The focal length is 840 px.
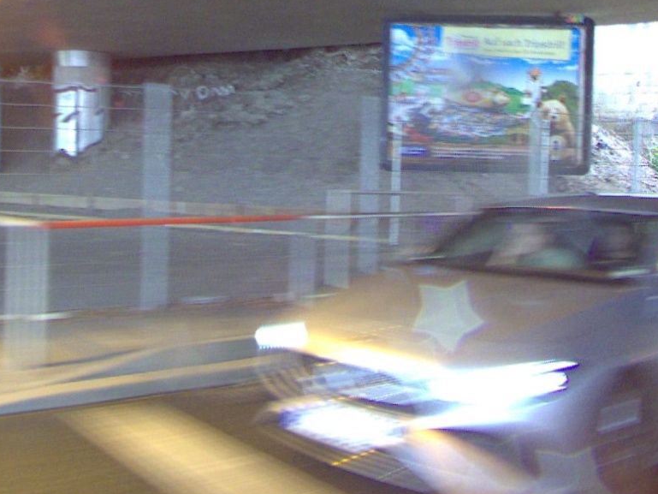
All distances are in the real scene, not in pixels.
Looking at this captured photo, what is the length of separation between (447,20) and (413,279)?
12602 millimetres

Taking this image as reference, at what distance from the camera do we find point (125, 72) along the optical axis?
90.2ft

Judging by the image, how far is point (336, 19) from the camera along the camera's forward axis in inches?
686

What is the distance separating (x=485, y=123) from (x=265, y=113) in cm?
670

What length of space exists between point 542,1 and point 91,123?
1213cm

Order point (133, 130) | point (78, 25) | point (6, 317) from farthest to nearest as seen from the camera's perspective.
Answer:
1. point (133, 130)
2. point (78, 25)
3. point (6, 317)

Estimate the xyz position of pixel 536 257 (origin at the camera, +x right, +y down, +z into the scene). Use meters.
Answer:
(1.36, 0.06, 5.99)

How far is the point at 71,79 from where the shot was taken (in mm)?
21843

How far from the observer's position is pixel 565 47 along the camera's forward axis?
16885 millimetres

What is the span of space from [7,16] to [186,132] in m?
6.21

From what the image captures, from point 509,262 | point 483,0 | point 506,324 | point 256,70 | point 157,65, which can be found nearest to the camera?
point 506,324

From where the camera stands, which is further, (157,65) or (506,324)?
(157,65)

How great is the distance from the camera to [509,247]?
6.07m

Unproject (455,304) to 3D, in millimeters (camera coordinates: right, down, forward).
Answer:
(607, 266, 4353)

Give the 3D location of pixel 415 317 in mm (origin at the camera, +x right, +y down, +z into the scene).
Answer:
(397, 320, 4220)

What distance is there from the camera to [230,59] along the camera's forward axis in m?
25.9

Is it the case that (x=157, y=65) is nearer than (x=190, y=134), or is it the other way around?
(x=190, y=134)

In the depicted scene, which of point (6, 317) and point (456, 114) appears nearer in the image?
point (6, 317)

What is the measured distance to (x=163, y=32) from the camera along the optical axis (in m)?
19.1

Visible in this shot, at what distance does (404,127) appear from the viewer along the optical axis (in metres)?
16.6

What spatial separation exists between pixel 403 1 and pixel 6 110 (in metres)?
16.0

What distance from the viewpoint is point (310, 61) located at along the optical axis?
2382 centimetres

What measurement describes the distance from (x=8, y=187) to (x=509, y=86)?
12.1m
